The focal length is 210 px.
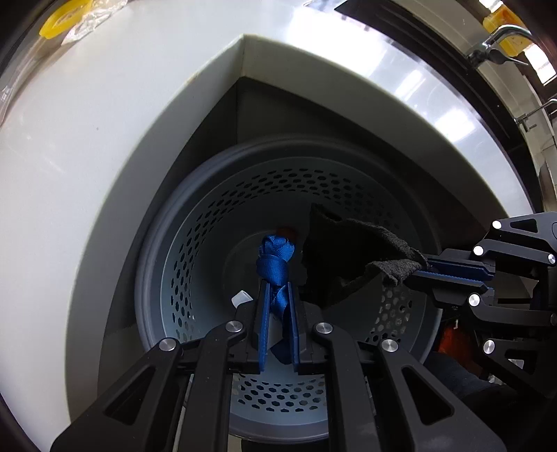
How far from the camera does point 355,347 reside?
0.066 meters

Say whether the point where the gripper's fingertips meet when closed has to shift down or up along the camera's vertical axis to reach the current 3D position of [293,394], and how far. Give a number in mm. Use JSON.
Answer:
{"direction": "down", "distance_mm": 140}

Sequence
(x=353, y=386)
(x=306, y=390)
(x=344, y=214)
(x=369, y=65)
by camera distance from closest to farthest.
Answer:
(x=353, y=386) → (x=369, y=65) → (x=306, y=390) → (x=344, y=214)

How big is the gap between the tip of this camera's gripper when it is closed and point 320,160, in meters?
0.108

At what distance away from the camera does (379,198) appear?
0.621 feet

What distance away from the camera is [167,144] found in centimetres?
8.6

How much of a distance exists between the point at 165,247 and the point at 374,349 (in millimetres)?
132

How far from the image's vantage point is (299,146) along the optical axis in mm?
150

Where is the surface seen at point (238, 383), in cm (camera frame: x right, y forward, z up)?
(-4.1, 17.4, -15.3)

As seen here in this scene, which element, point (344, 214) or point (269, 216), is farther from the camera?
point (269, 216)

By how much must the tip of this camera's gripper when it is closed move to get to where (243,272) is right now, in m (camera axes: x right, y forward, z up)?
(-0.058, 0.215, -0.031)

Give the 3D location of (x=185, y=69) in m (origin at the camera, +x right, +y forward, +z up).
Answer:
(-0.044, 0.072, 0.077)

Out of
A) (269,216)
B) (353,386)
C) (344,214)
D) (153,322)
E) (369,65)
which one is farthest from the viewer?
(269,216)

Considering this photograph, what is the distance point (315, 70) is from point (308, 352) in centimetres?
14.3

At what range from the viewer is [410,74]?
104mm

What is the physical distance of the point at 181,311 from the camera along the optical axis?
172mm

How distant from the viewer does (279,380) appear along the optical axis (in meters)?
0.205

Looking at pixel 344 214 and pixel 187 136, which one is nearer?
pixel 187 136

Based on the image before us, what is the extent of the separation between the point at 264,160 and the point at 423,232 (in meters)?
0.156

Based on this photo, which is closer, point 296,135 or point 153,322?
point 153,322

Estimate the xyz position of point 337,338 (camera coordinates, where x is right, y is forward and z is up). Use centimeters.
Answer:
(2.2, 7.1, -4.0)

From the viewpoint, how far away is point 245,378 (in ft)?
0.629

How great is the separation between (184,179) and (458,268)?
18.1 cm

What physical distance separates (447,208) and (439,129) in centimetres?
10.6

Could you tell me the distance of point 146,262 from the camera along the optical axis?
4.55 inches

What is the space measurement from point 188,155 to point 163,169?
2.05 inches

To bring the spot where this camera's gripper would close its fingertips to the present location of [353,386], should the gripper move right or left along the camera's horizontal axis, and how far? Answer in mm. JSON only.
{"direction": "right", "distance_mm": 22}
